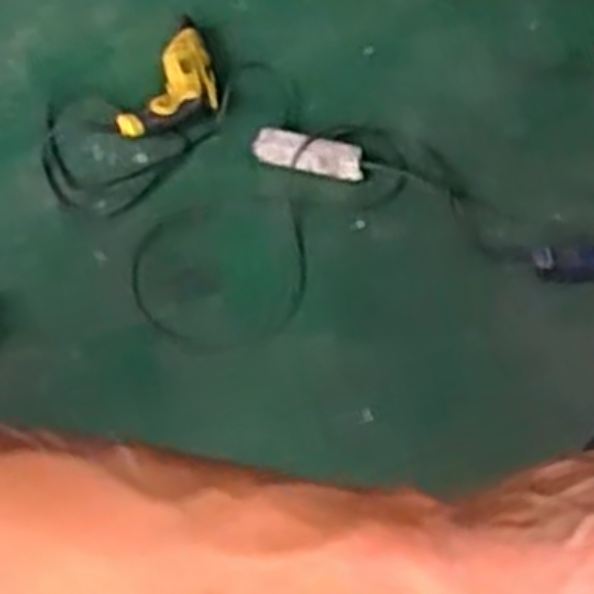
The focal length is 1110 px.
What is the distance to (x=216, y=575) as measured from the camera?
0.410m

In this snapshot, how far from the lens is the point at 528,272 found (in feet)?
6.017

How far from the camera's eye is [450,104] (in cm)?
211.6

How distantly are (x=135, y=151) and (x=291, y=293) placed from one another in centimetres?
36.5

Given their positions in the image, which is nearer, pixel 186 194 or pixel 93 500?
pixel 93 500

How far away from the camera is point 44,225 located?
1.997 metres

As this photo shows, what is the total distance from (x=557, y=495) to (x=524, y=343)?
4.490ft

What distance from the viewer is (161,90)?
81.24 inches

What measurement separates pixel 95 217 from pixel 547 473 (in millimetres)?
1554

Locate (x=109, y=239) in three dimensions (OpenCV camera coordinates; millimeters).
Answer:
(-319, -94, 1972)

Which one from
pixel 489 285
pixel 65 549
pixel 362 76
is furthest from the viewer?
pixel 362 76

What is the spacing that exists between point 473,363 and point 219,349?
44.4 centimetres

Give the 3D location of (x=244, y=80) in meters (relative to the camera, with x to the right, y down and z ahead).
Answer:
(-0.088, -0.374, 2.031)

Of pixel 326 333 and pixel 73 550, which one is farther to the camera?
pixel 326 333

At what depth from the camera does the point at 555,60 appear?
217.5cm

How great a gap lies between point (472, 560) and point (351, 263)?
4.907ft

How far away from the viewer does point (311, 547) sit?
1.408ft

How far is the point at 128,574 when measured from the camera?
1.293ft

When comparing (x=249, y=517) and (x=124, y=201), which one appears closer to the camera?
(x=249, y=517)

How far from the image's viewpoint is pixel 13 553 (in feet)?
1.238

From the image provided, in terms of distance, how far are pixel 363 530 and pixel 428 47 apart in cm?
184.6

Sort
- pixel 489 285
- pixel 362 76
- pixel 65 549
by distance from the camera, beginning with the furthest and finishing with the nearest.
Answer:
1. pixel 362 76
2. pixel 489 285
3. pixel 65 549

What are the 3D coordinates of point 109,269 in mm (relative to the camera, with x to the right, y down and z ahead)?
(-321, -43, 1978)
